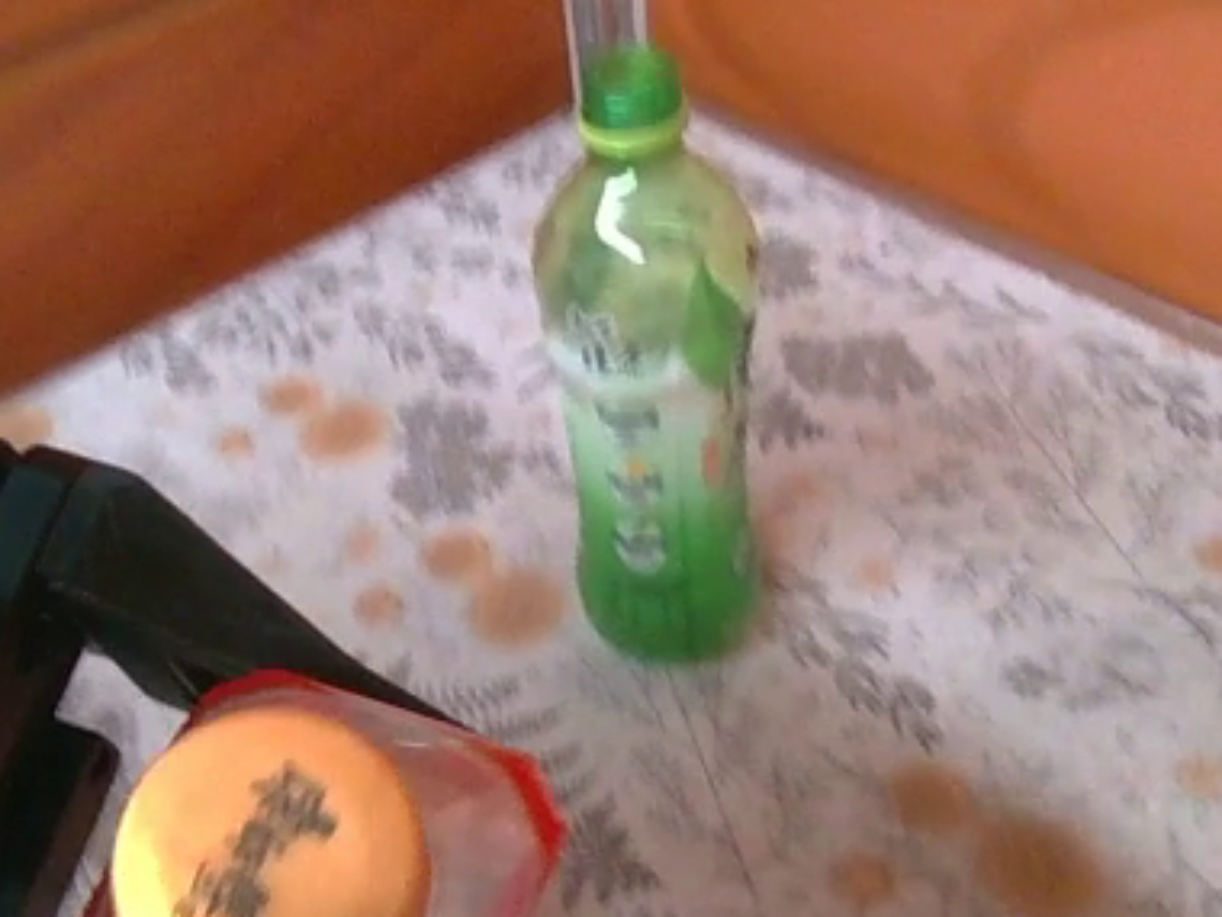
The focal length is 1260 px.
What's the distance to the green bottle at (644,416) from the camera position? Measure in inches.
14.9
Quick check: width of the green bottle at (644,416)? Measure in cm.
5.9
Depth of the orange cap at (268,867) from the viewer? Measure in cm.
11.4
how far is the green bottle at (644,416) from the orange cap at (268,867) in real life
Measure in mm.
281
